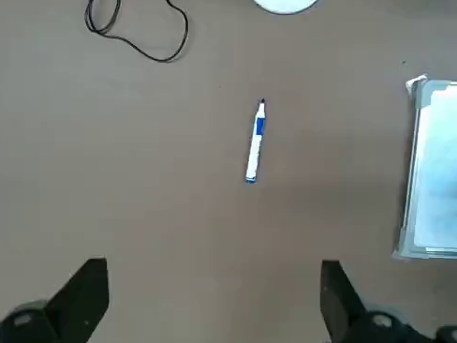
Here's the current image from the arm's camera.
**Question:** The marker at (259, 116) relative to the end effector axis, up/down, as seen from the wrist camera in millimeters?
**Answer:** Up 45 millimeters.

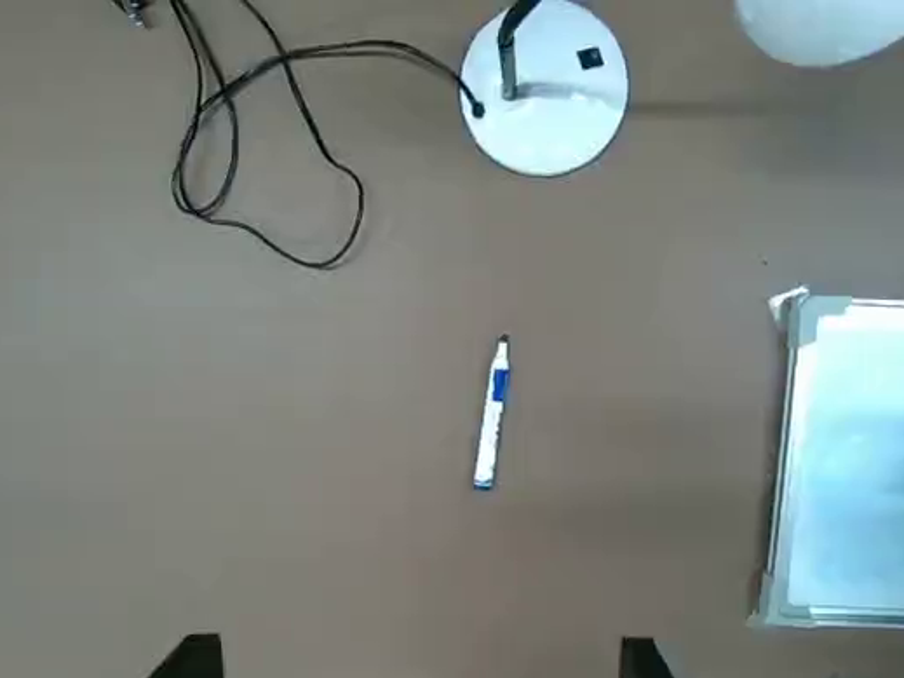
**Question:** The marker relative to the end effector axis, up/down, as seen from the wrist camera in millimeters?
**Answer:** Up 45 millimeters.

